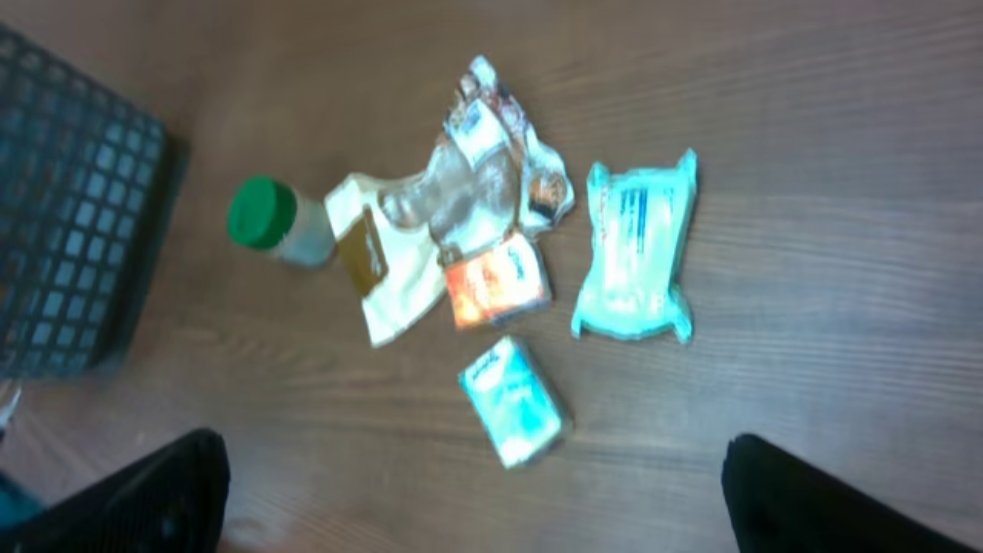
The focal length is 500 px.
lateral correction for the green lid: left: 19.7cm
fingers to the green lid forward along the approach axis: 34.9cm
